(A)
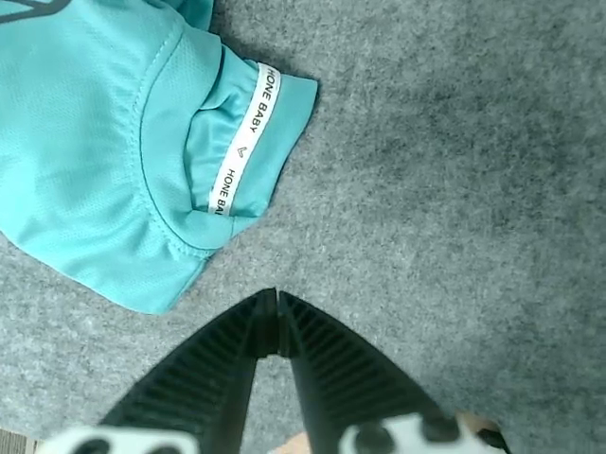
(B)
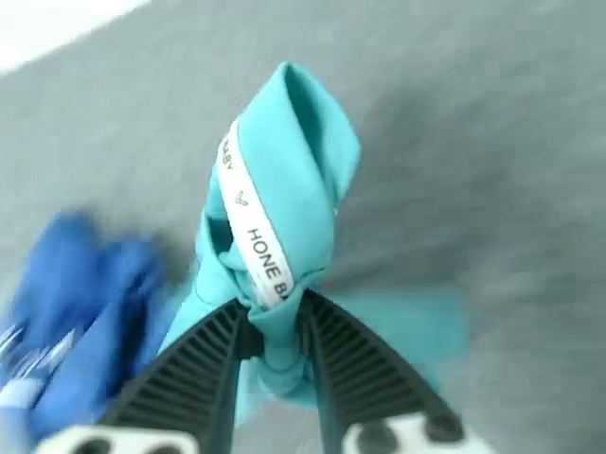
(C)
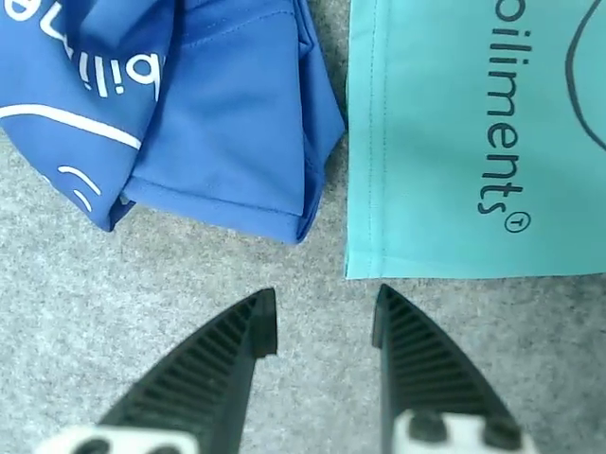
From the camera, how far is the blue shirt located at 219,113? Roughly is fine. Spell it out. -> Seven inches
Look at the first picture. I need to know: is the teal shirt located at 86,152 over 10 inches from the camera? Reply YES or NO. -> NO
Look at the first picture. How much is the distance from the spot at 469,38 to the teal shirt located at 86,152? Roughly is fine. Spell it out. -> Seven inches
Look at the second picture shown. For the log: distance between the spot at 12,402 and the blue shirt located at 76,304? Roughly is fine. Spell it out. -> Three inches
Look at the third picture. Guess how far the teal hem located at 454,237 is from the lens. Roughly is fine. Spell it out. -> Nine inches
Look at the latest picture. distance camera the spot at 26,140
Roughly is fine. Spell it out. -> Seven inches
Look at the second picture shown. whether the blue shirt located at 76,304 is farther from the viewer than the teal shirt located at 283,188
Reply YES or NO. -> YES
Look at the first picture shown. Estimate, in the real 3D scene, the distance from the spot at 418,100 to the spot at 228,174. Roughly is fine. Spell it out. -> Four inches
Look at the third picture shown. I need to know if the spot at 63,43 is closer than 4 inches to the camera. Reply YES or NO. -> NO
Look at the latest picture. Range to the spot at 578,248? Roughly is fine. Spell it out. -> Nine inches
